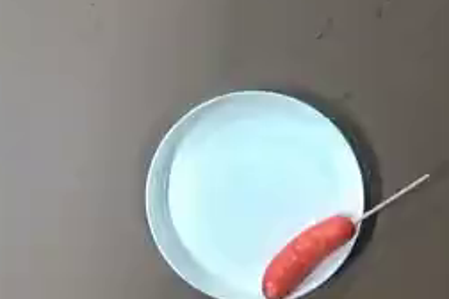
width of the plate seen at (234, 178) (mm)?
182mm
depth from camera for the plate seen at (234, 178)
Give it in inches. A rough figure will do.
23in
